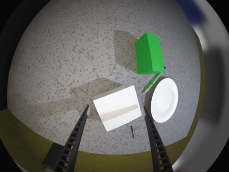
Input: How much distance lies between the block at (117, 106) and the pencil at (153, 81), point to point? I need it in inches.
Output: 4.9 in
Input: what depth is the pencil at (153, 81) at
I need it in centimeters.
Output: 18.9 cm
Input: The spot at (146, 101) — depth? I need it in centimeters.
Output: 19.4 cm
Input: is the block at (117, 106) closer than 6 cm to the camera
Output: no
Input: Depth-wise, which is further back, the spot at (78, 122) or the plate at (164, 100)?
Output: the plate at (164, 100)
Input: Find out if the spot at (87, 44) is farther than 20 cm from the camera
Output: no
